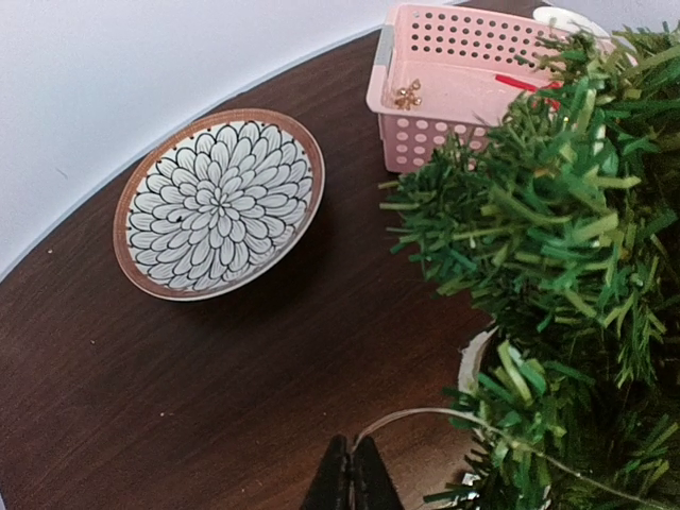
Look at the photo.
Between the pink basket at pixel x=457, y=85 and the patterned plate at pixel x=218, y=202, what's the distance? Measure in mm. 297 mm
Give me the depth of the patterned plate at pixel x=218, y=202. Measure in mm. 317 mm
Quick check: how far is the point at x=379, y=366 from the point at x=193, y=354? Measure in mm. 150 mm
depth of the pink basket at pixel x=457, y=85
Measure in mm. 371 mm
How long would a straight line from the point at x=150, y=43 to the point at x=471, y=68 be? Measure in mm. 386 mm
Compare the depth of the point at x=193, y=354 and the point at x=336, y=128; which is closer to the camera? The point at x=193, y=354
